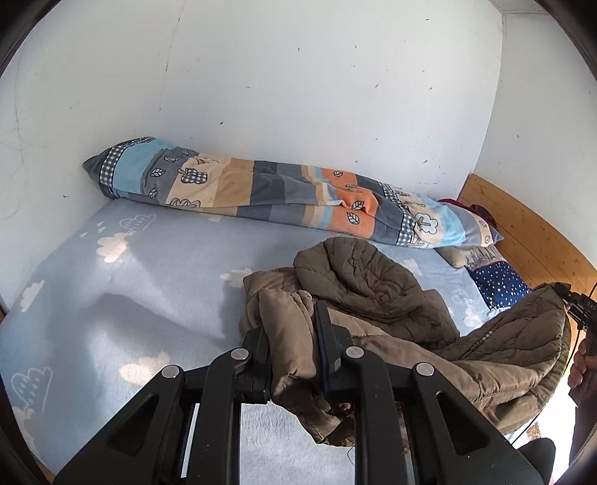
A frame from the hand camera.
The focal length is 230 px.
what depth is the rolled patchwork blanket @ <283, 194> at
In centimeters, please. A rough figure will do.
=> 74 cm.
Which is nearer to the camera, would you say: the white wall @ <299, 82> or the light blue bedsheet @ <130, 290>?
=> The light blue bedsheet.
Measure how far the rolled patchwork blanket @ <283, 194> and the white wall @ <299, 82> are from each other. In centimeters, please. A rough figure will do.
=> 63 cm.
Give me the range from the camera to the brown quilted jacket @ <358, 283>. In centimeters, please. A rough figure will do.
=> 44 cm.
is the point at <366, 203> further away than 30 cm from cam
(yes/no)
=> Yes.
